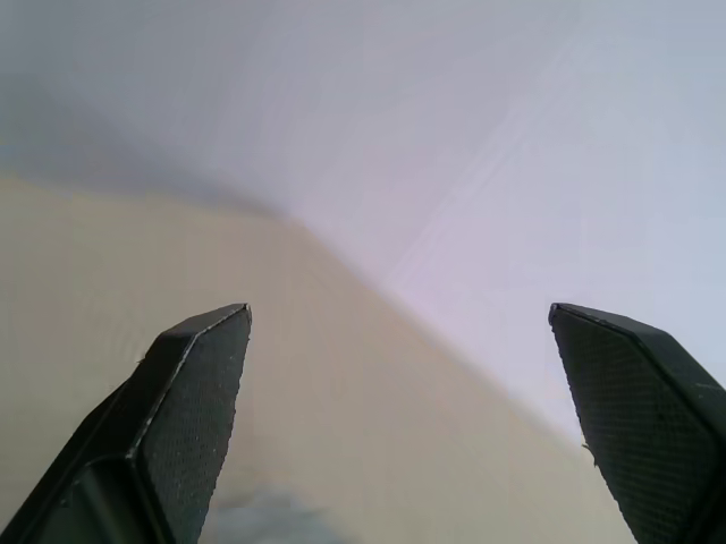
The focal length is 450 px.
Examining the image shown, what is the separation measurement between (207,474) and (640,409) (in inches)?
2.89

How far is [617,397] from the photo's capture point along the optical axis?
7.7cm

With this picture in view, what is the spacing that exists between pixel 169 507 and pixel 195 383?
0.060ft

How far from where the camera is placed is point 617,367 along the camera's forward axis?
77 mm

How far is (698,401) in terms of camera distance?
61 millimetres

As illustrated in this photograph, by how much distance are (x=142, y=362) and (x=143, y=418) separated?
11mm

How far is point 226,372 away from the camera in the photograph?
0.294ft

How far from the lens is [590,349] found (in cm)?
8.7

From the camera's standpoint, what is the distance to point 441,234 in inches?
26.24

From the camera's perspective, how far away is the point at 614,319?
0.084m

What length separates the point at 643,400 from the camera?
7.0cm

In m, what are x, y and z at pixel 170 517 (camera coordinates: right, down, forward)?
(-0.027, 0.035, 0.065)

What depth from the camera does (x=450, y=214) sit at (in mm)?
662

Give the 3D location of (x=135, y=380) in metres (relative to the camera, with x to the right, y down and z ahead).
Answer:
(-0.033, 0.015, 0.066)

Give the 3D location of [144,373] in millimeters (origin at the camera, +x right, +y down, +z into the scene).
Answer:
(-32, 15, 67)

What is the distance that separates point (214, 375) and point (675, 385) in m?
0.075

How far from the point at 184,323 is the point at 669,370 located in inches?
3.18

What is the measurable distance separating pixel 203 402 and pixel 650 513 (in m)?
0.075
